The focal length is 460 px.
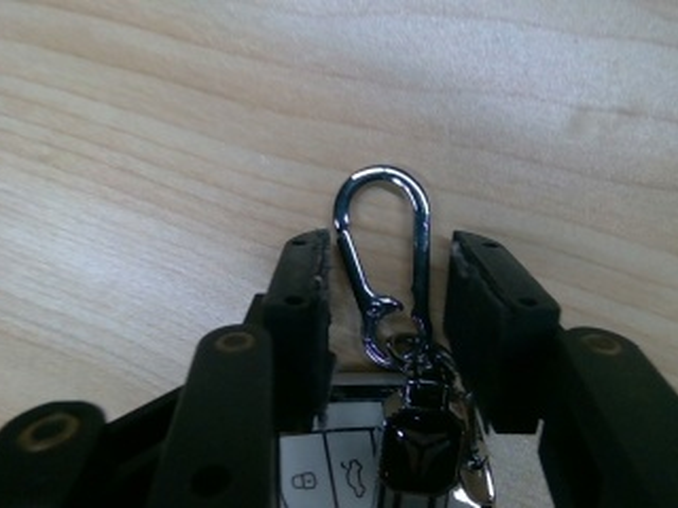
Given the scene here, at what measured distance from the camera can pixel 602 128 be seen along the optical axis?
0.338ft

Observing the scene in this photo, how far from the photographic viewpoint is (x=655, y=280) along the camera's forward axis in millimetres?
107

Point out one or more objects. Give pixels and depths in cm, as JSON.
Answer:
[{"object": "silver carabiner clip", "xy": [382, 170], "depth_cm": 10.6}, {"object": "car key fob", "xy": [320, 470], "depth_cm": 9.9}]

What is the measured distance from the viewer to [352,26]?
0.340 ft

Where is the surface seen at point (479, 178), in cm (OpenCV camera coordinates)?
(3.3, -1.7, 10.6)

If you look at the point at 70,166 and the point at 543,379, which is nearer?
the point at 543,379

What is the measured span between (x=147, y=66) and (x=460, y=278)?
0.09 m

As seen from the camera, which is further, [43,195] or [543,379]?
[43,195]

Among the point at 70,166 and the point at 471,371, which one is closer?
the point at 471,371

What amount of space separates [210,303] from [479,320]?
6.6 cm

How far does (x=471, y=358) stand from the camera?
0.08 metres

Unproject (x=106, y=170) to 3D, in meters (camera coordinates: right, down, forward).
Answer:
(-0.055, -0.020, 0.111)

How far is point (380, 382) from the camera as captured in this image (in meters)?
0.09

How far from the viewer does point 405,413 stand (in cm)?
8.2

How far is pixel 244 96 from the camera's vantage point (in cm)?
10.7

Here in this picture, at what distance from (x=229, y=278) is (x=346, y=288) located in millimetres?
29

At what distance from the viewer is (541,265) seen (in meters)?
0.11
